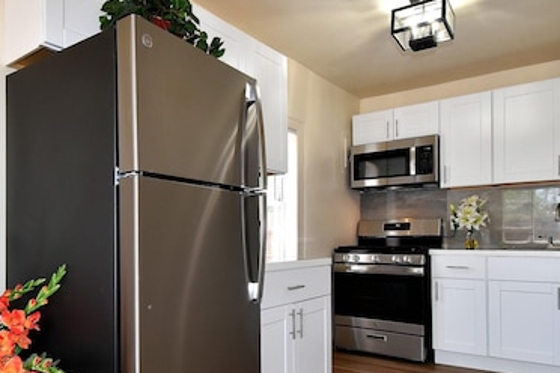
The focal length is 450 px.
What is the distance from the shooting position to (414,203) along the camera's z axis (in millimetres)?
4879

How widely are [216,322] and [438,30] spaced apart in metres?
2.42

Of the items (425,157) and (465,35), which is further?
(425,157)

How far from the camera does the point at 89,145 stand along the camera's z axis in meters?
1.43

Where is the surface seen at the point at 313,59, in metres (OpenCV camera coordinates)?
(0.25, -1.07, 4.07)

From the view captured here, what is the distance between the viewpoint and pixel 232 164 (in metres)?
1.80

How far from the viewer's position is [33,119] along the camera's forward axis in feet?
5.37

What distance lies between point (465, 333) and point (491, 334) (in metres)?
0.18

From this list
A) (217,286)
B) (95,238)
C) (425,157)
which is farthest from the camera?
(425,157)

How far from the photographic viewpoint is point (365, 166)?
477 cm

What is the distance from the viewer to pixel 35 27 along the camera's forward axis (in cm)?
171

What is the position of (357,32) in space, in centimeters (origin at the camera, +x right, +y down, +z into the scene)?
(53, -112, 359)

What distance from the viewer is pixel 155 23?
65.3 inches

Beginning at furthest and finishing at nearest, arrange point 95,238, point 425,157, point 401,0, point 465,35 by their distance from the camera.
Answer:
point 425,157
point 465,35
point 401,0
point 95,238

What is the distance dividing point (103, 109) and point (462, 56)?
3522 mm

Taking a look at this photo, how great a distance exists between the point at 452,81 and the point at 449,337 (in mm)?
2450

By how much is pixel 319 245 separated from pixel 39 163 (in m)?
3.00

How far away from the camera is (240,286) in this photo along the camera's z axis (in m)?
1.80

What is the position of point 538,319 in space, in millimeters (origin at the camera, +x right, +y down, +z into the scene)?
(1892, 1019, 3648)

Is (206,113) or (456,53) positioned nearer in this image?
(206,113)

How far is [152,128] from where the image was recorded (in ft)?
4.64

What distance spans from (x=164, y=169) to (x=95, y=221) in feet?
0.94
